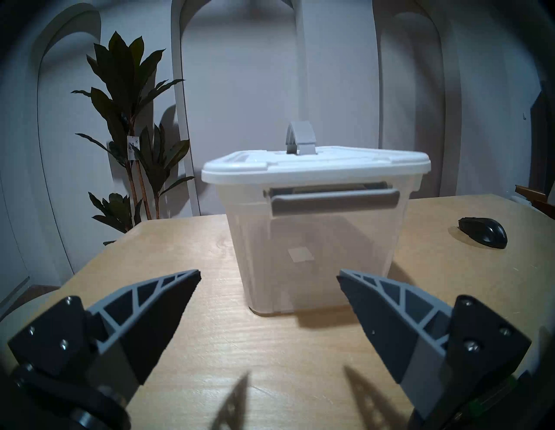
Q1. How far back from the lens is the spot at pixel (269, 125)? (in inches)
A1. 57.6

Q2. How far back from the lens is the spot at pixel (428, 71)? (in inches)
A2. 57.5

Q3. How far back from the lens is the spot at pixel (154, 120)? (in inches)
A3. 46.8

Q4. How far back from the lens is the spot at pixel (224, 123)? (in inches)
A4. 56.2

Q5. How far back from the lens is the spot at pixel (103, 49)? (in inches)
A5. 28.5

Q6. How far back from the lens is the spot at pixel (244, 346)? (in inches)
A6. 7.6

